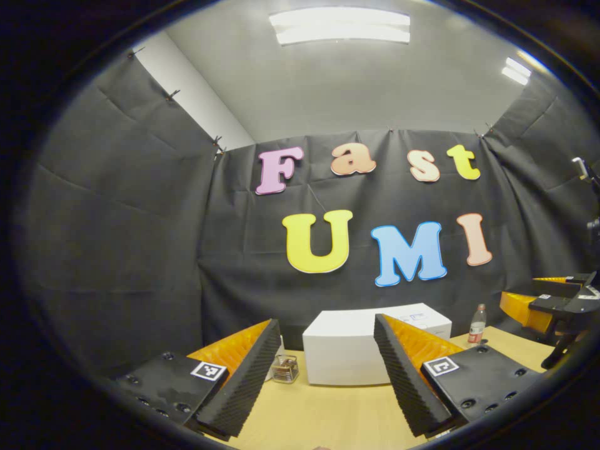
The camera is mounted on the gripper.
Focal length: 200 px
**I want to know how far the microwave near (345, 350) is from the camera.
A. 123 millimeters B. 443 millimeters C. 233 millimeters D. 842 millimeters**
B

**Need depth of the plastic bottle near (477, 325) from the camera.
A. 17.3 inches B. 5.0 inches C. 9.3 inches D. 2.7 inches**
A

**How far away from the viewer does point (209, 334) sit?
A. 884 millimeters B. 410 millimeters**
A

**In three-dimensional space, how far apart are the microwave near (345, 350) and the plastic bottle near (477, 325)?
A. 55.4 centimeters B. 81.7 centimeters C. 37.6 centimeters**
A

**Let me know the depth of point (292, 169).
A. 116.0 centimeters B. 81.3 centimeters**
A

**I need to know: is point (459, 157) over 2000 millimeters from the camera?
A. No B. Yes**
A

